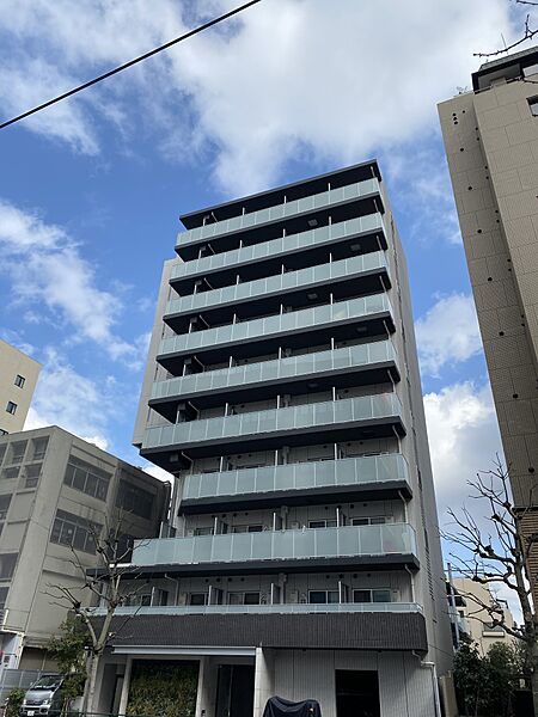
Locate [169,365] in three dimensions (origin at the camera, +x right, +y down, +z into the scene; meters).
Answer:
(-5.84, 0.38, 32.59)

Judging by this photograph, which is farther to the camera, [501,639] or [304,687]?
[501,639]

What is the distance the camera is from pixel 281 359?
1147 inches

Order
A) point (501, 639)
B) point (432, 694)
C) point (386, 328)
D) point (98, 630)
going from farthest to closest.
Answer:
point (501, 639) → point (386, 328) → point (98, 630) → point (432, 694)

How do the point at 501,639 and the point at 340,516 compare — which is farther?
the point at 501,639

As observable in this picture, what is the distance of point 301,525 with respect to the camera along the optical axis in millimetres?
25422

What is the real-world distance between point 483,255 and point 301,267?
10.3m

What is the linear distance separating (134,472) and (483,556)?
76.9 feet

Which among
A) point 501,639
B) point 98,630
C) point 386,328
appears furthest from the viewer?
point 501,639

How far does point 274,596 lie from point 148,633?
17.3 feet

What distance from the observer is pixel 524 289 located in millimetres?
23000

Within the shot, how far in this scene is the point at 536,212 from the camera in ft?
81.7

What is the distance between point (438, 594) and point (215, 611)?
473 inches

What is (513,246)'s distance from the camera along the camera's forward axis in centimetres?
2447

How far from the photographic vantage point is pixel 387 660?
2067 cm

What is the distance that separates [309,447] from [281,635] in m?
9.12

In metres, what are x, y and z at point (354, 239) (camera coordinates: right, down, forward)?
(4.74, -6.59, 30.91)

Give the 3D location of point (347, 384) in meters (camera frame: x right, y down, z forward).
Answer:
(3.92, 1.29, 27.91)

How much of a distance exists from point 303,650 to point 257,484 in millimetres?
7022

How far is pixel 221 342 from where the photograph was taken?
3095cm

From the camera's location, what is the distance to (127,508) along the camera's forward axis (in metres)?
33.1

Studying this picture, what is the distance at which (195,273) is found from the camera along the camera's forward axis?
113 ft

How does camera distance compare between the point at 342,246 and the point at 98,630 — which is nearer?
the point at 98,630
